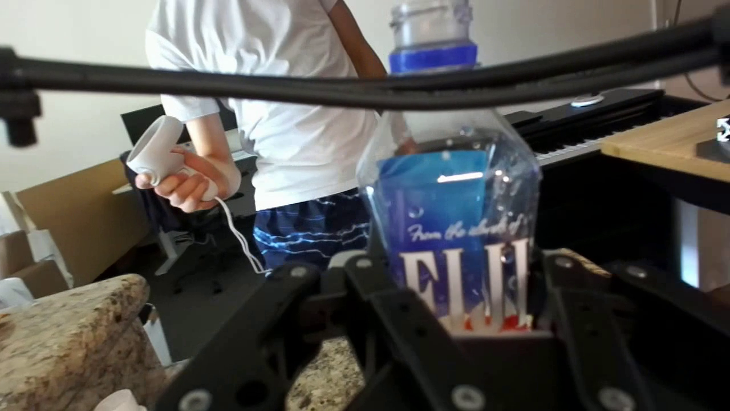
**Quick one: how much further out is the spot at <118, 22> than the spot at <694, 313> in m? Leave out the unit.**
3.080

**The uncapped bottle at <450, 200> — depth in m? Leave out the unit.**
0.120

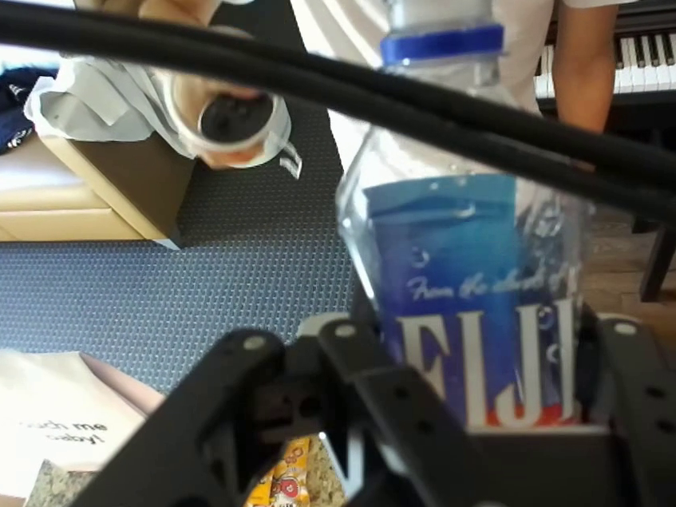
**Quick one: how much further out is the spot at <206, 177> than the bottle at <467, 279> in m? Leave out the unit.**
2.260

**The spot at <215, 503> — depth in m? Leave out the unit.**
0.084

